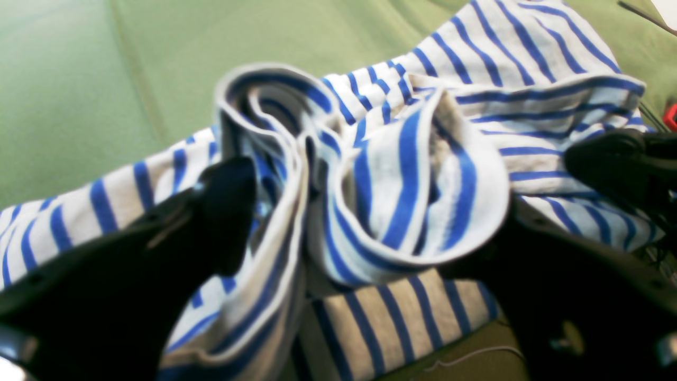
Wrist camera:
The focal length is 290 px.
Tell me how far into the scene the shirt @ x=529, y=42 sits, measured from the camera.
21.4 cm
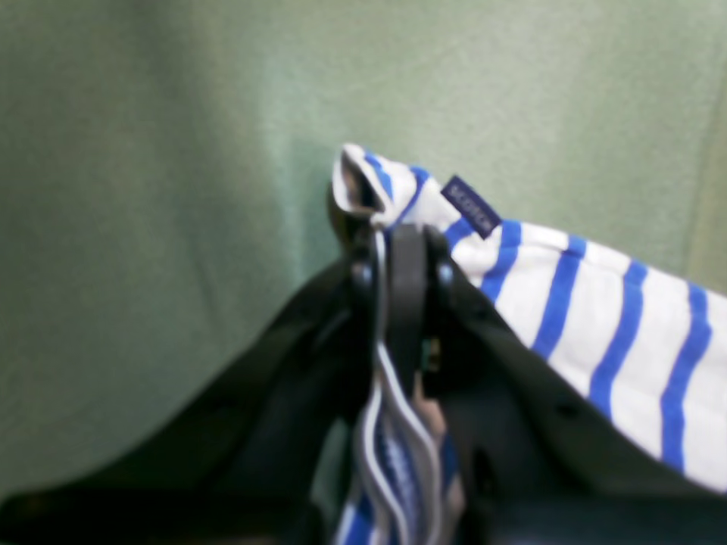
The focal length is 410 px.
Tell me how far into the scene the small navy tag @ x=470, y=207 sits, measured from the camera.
12.4 cm
